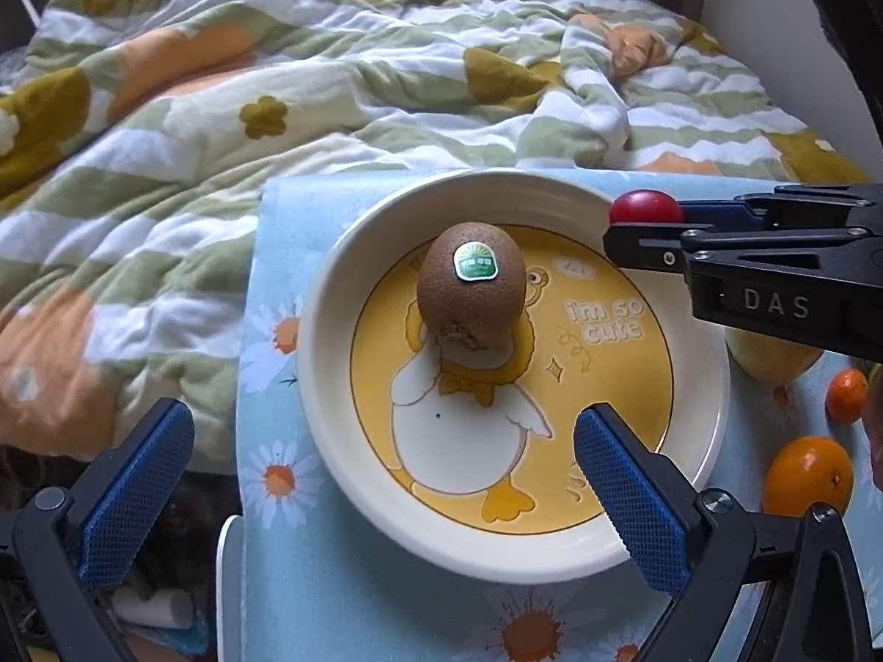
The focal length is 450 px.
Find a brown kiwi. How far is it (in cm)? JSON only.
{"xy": [468, 295], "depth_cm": 18.6}
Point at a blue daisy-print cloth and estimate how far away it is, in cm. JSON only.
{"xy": [374, 653], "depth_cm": 13.6}
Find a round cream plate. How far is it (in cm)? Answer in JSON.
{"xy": [327, 382], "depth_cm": 18.1}
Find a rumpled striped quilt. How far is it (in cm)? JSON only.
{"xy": [133, 134], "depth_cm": 52.9}
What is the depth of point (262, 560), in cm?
15.7
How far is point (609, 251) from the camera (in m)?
0.17
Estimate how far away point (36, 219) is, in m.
0.46
